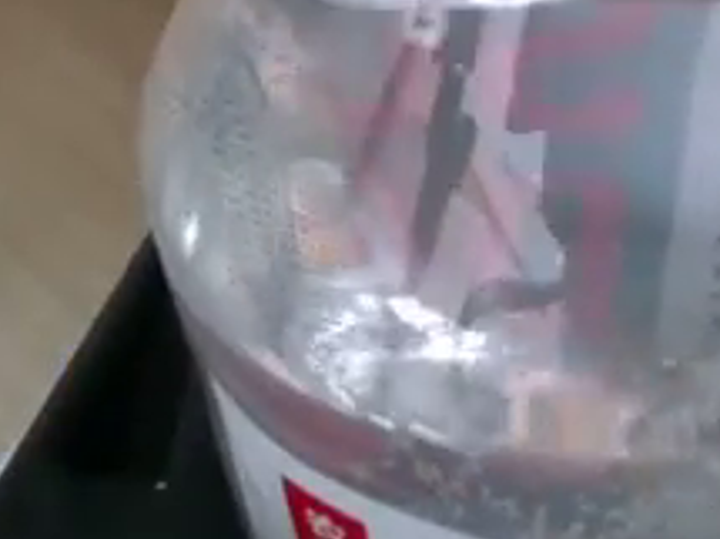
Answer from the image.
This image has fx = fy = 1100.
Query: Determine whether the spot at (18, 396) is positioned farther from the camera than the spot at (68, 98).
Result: No
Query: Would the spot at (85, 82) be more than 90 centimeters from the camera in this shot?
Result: No
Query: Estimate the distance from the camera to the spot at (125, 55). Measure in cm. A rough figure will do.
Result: 61 centimeters
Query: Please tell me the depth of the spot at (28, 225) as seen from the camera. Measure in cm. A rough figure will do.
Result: 52 centimeters
